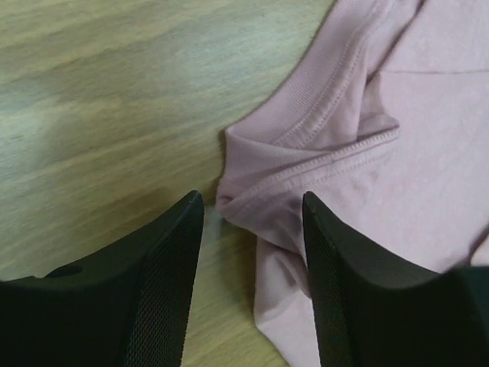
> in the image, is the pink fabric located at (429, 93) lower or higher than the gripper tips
In the image, the pink fabric located at (429, 93) appears higher than the gripper tips.
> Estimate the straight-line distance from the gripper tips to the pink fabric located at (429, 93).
Estimated at 13.4 centimeters.
